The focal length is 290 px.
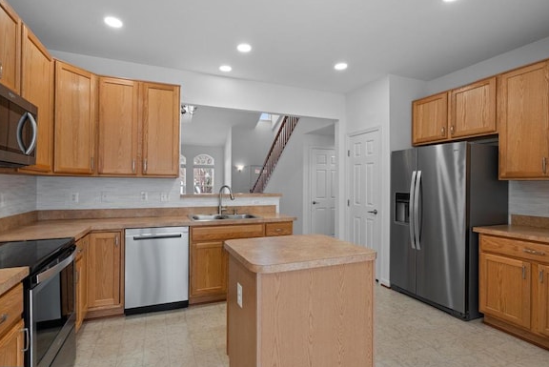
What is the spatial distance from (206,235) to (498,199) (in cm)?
310

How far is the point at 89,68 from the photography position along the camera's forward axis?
3.20 meters

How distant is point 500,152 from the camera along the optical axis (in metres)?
3.01

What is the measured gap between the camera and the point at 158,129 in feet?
10.5

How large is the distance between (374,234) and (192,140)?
752 centimetres

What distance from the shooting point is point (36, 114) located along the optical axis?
1964mm

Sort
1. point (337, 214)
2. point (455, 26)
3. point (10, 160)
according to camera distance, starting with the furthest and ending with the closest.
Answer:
1. point (337, 214)
2. point (455, 26)
3. point (10, 160)

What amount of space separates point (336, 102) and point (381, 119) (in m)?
0.91

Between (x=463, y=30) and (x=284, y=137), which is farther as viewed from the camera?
(x=284, y=137)

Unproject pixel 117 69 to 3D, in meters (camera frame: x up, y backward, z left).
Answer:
(1.32, -3.32, 1.81)

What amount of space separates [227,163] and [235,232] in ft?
22.1

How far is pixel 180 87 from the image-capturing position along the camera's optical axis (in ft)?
11.1

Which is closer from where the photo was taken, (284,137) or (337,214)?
(337,214)

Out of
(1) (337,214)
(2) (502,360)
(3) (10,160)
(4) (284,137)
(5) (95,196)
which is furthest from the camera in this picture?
(4) (284,137)

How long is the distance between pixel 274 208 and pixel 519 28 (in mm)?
3150

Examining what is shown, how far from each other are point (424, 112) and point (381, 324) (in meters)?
2.57

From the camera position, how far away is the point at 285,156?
270 inches

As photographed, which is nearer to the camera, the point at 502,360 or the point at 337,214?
the point at 502,360

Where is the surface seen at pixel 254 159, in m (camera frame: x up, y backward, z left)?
(0.78, -9.64, 0.66)

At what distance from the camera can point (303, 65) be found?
3544 millimetres

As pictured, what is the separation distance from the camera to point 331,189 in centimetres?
646

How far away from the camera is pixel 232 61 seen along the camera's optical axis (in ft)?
11.1

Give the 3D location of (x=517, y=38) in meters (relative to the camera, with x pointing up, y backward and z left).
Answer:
(1.41, -2.97, -2.36)
